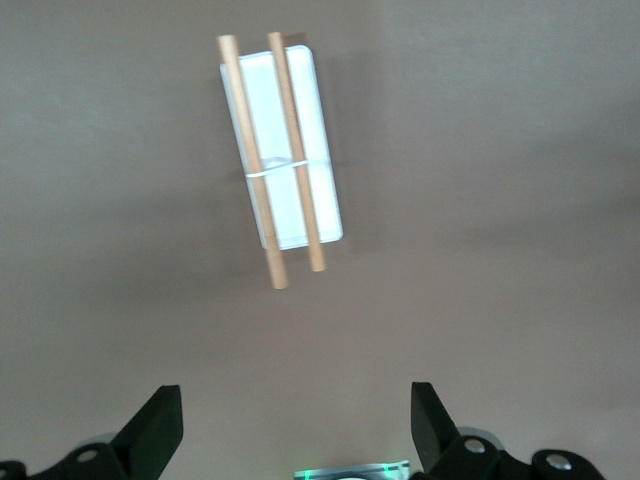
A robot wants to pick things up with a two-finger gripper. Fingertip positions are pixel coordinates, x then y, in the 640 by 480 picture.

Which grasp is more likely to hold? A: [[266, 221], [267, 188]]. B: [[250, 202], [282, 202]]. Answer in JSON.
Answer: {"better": "B", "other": "too_narrow"}

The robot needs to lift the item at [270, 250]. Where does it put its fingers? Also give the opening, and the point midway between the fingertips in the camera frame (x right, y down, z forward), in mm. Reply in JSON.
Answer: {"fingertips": [[237, 185], [288, 182]], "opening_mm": 54, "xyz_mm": [-63, -63, 407]}

